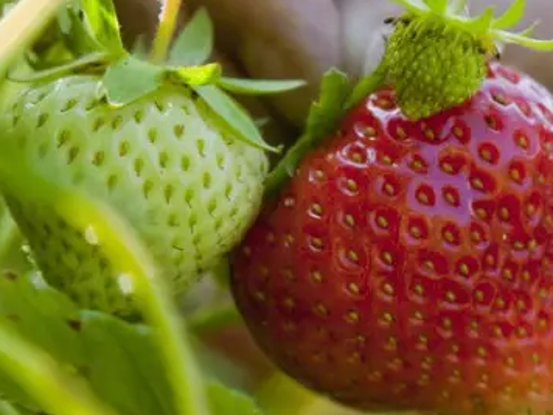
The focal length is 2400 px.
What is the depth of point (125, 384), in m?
0.272
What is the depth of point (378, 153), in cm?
29.5
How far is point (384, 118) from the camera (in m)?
0.298
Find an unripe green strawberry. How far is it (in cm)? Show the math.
Pixel: (135, 177)
Opposite edges: (5, 128), (253, 212)
Size in the image = √((253 − 5)² + (212 − 128)²) = 262 px
True size ≈ 3.0 cm
Distance from the camera = focal length × true size ÷ size in the image = 2400 × 3.0 ÷ 262 = 27.5 cm
